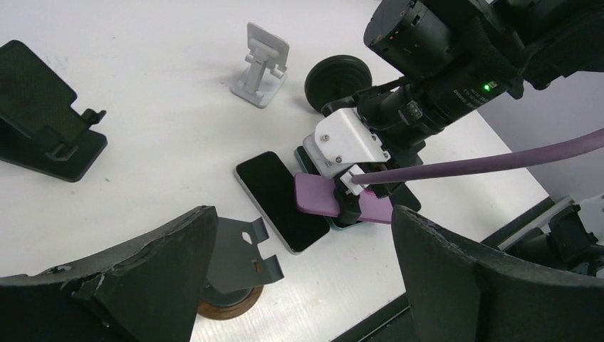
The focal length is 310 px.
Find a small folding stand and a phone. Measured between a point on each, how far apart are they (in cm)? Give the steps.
Small folding stand: pixel (271, 60), depth ~ 45.2 cm
Phone: pixel (263, 174), depth ~ 43.4 cm
Gap in the image plane ~ 16.8 cm
Depth gap = 45.2 - 43.4 = 1.8 cm
Straight-line distance = sqrt(gap in the image plane**2 + depth gap**2) = sqrt(16.8**2 + 1.8**2) = 16.9 cm
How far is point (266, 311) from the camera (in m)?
0.349
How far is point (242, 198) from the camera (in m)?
0.412
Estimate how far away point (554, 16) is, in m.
0.191
